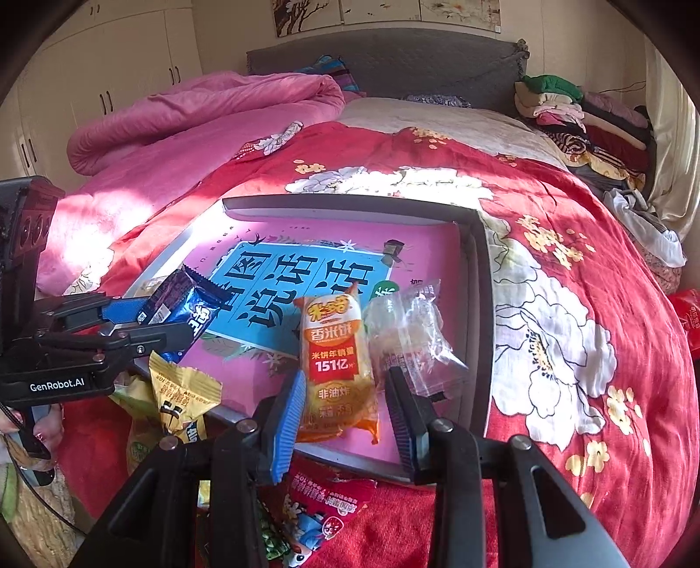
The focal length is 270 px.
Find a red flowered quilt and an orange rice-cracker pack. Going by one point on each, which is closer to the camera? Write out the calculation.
Red flowered quilt: at (569, 305), depth: about 16.4 cm
Orange rice-cracker pack: at (335, 363), depth: about 13.2 cm
Comparison: 13.2 < 16.4
Closer to the camera: orange rice-cracker pack
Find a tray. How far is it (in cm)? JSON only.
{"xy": [479, 305], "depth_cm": 16.1}
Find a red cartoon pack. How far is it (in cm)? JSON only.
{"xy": [324, 494], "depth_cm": 9.4}
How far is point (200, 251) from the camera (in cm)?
27.2
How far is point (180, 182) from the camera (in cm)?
39.6
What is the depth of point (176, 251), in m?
0.26
